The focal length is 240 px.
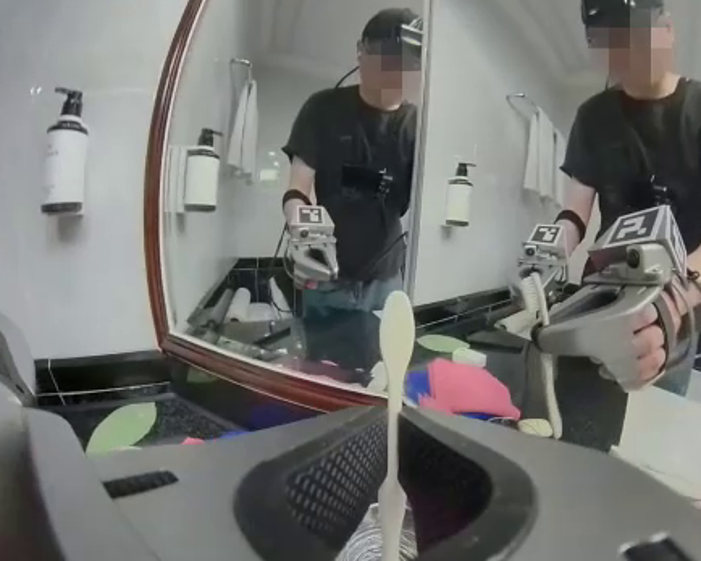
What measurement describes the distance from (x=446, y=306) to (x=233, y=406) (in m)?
0.61

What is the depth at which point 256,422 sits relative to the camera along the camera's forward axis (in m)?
0.32

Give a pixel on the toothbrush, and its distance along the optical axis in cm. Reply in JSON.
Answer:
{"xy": [391, 346], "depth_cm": 10.9}

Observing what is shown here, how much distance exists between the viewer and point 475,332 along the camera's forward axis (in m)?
0.68

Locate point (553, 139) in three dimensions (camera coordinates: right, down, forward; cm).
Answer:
(88.7, -65.7, 76.7)

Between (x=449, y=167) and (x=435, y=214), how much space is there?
0.14 metres

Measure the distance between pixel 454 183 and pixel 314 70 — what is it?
55.18 inches

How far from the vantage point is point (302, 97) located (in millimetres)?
1305

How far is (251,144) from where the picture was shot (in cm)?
93.4

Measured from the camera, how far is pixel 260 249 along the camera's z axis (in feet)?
4.80

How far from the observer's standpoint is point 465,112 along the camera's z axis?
557 millimetres

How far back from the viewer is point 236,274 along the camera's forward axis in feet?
4.68

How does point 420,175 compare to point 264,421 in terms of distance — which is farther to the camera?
point 264,421

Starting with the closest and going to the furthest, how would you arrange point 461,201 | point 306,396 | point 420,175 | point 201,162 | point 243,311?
point 420,175 → point 306,396 → point 201,162 → point 461,201 → point 243,311

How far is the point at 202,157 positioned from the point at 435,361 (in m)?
0.62

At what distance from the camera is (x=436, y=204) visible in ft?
1.90

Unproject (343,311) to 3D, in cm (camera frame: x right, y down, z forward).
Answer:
(-2.8, 11.1, 87.8)
